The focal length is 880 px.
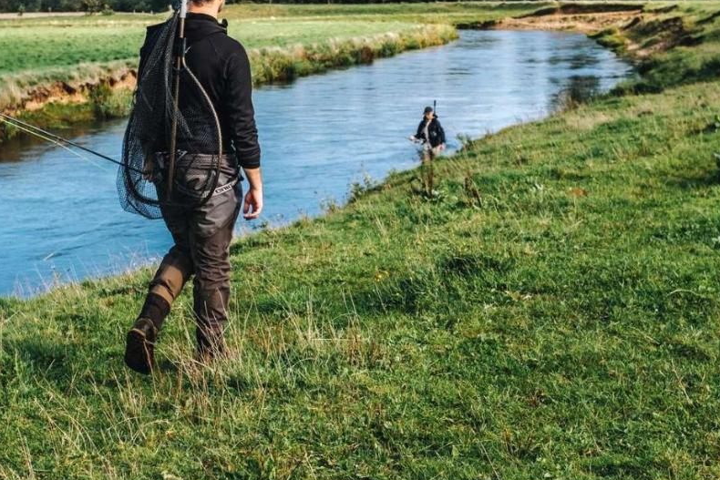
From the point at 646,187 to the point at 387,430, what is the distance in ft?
23.0

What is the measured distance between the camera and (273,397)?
540 centimetres

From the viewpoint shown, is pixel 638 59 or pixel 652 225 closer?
pixel 652 225

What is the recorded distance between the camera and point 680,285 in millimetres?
6889

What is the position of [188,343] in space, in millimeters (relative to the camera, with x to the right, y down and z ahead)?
(-1241, 750, 6281)

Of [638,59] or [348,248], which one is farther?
[638,59]

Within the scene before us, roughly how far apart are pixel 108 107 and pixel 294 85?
10881mm

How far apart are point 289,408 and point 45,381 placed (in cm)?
190

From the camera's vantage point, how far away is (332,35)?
195ft

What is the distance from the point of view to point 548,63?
45717mm

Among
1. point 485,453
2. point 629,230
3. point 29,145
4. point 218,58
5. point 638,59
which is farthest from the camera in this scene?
point 638,59

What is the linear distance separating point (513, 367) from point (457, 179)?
7603mm

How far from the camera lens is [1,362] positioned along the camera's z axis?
6.17 meters

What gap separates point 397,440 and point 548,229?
4.68 m

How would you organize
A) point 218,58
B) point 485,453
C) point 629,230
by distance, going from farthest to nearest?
point 629,230
point 218,58
point 485,453

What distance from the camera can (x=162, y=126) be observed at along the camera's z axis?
5543mm

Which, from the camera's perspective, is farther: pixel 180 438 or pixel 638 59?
pixel 638 59

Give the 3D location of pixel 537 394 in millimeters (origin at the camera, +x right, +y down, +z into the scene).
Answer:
(1065, 933, 5299)

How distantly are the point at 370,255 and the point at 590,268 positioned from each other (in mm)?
2390

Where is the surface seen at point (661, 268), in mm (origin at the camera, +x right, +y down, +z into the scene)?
(2477, 234, 7301)

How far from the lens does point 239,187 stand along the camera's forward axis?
19.0ft

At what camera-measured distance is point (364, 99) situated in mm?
33442

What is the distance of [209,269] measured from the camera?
5672mm
